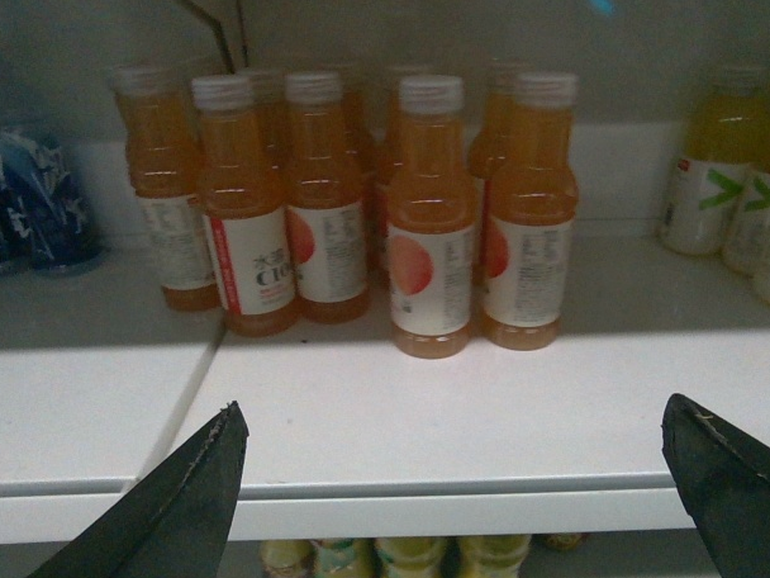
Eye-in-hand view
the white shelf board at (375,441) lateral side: Left
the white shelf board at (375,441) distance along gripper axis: 16.3 cm
